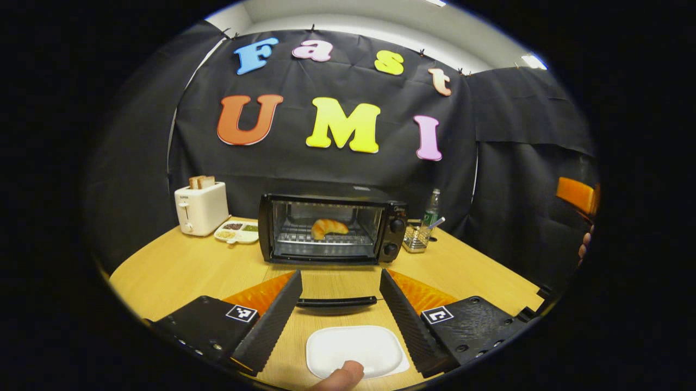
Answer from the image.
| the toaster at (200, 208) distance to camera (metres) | 0.36 |
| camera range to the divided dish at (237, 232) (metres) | 0.44 |
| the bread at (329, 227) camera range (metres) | 0.42 |
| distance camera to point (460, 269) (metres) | 0.38 |
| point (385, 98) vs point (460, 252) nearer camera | point (460, 252) |
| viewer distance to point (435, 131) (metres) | 0.76 |
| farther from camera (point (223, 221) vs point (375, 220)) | point (223, 221) |
